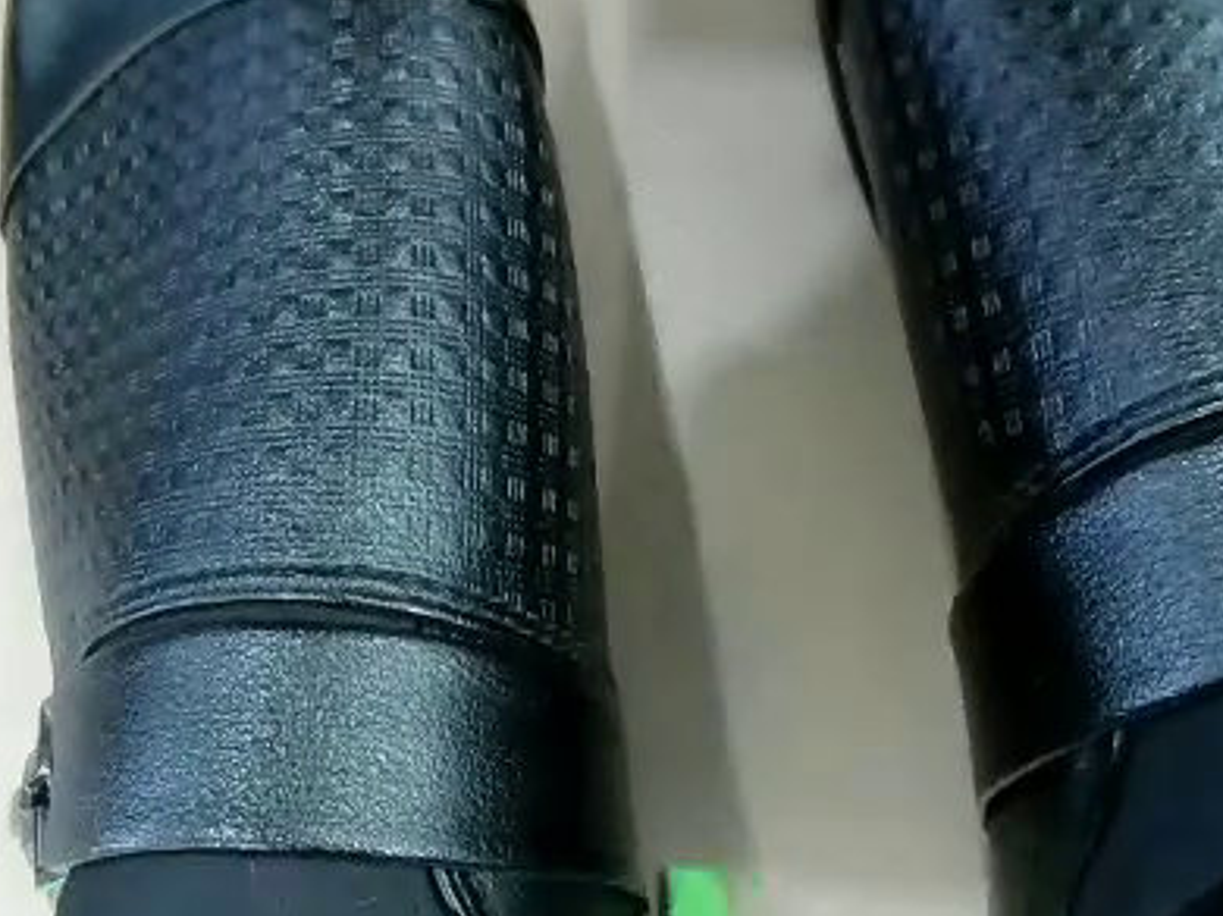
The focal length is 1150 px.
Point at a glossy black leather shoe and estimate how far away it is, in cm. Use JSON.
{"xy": [333, 823], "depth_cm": 10.3}
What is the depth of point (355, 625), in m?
0.113
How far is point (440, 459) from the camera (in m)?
0.119
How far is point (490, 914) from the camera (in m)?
0.104
